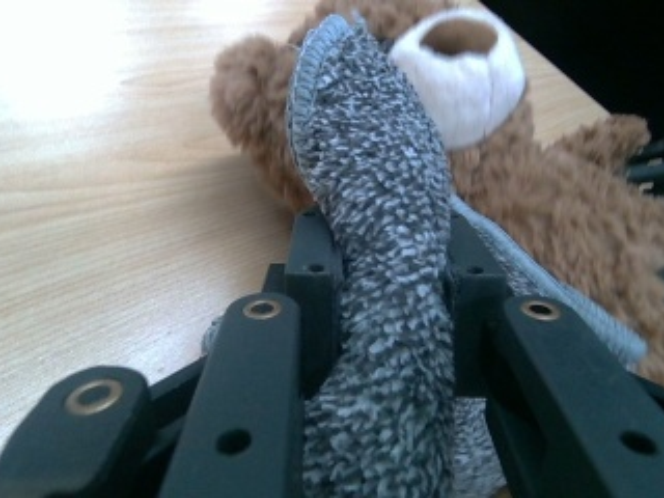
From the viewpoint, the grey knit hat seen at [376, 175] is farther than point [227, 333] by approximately 24mm.
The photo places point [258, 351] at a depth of 67mm.
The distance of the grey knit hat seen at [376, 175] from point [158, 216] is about 152mm.
